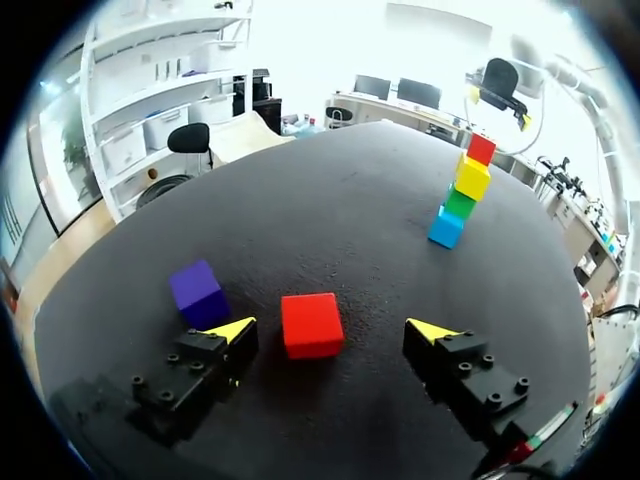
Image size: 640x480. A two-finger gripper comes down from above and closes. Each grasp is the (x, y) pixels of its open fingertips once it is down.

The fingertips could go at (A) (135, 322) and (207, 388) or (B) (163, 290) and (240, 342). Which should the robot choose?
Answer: B

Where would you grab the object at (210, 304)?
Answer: [[176, 318], [235, 284]]

